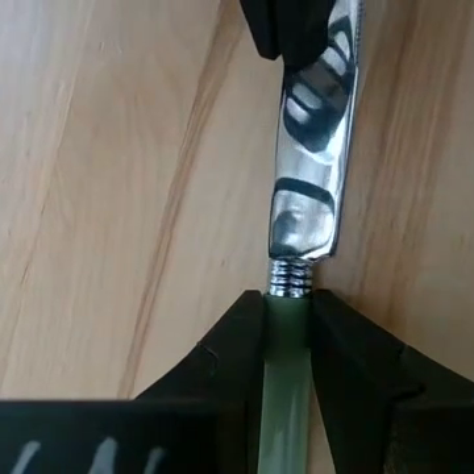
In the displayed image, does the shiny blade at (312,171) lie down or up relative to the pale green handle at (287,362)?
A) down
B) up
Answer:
B
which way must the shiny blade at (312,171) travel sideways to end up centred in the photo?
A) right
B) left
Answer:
B
